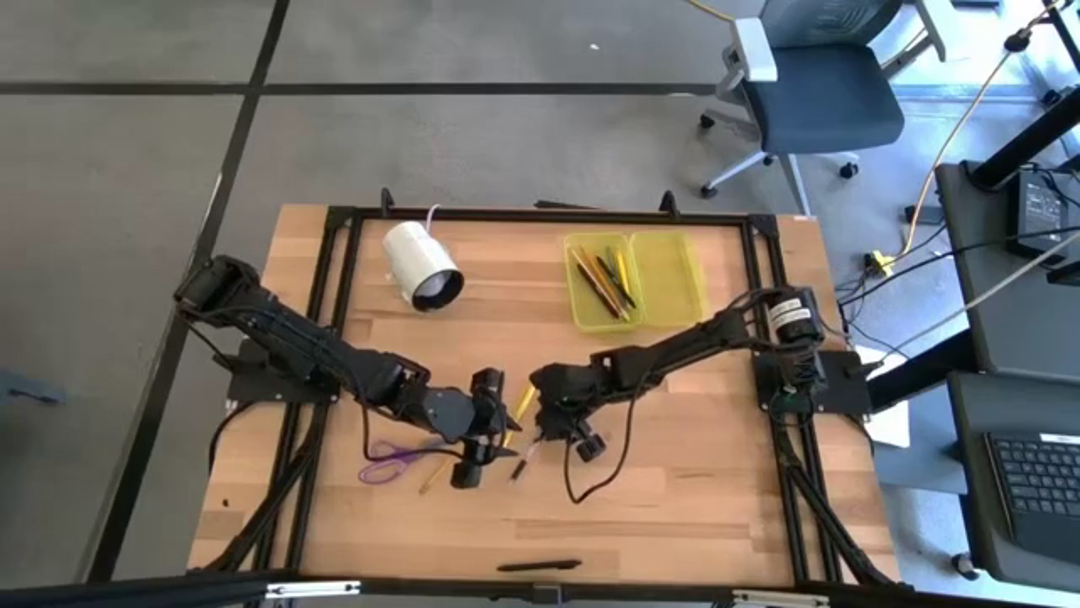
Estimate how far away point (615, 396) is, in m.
0.827
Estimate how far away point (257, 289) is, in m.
0.669
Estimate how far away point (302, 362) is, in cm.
89.5
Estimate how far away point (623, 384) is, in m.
0.821
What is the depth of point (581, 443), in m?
0.921
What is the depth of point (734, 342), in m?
0.701
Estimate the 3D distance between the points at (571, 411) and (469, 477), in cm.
21.9
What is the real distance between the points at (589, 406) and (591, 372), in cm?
8.1
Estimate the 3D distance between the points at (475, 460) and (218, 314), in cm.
38.6
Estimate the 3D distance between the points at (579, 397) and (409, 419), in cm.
26.5
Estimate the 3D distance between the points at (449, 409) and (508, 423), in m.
0.183
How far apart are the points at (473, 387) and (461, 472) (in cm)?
13.6
